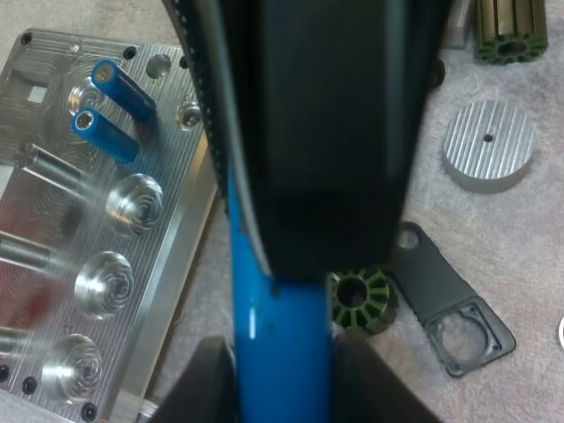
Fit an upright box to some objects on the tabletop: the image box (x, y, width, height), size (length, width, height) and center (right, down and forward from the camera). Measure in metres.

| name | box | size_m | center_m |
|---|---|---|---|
| ridged metal disc | [443, 100, 91, 94] | [0.049, 0.044, 0.024] | [0.117, -0.035, 0.353] |

